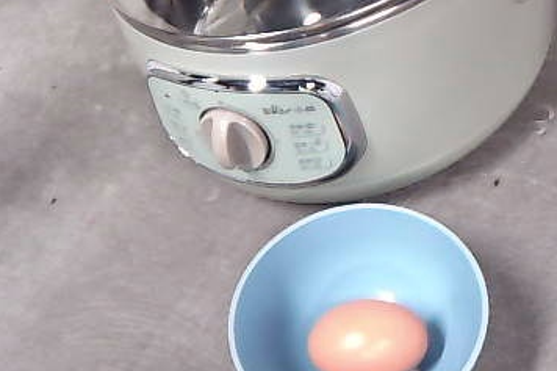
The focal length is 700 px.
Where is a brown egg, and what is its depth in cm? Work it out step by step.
Pixel: (370, 342)
Endpoints: (307, 342), (427, 342)
Span in the image = 427 - 307 = 120 px
True span: about 5.8 cm
Depth = focal length * true span / span in the image = 700 * 5.8 / 120 = 33.8 cm
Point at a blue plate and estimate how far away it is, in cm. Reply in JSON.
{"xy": [277, 352], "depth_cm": 35.9}
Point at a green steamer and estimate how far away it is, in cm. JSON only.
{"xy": [434, 104], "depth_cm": 35.0}
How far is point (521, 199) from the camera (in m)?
0.395
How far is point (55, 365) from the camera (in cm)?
42.8
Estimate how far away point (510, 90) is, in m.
0.375
